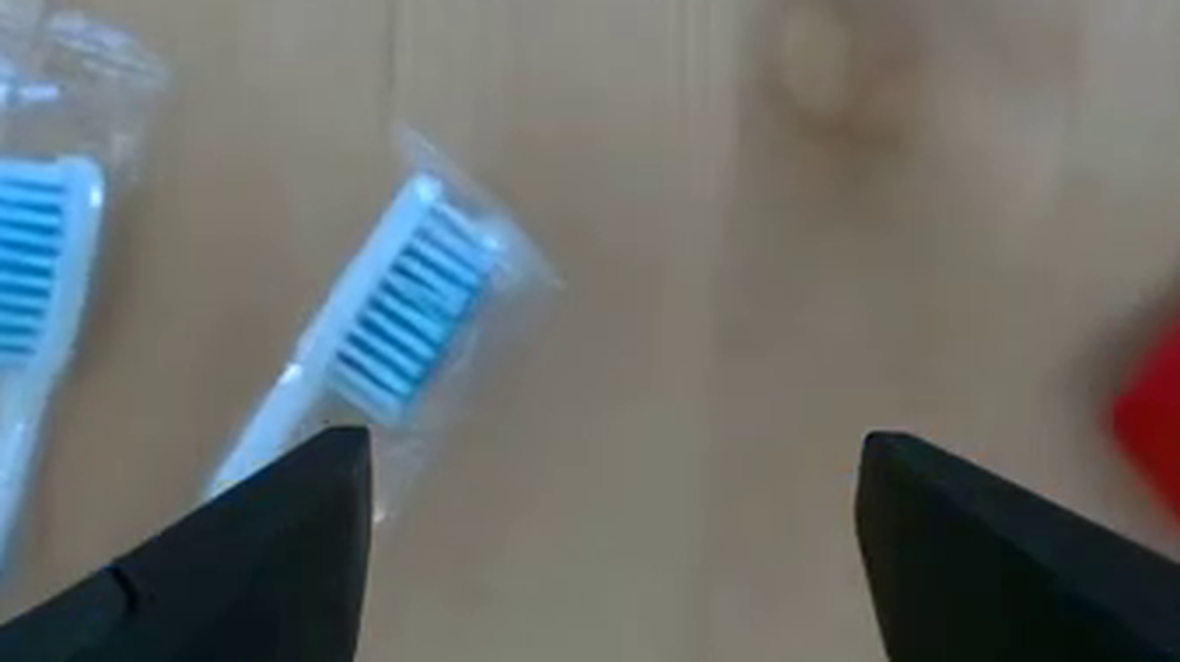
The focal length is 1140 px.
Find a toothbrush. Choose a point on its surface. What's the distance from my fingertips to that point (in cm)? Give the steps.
Where the fingertips would meet: pixel (612, 479), depth ≈ 11.0 cm
Toothbrush: pixel (393, 316), depth ≈ 14.9 cm
Forward = object depth - fingertip depth = 14.9 - 11.0 = 3.9 cm
Right of the fingertips ≈ -2.5 cm
Down from the fingertips ≈ -1.4 cm
Distance = sqrt(forward^2 + right^2 + down^2) = sqrt(3.9^2 + (-2.5)^2 + (-1.4)^2) = 4.8 cm
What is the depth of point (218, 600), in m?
0.069
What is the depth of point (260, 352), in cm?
15.8
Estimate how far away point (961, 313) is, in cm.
15.7
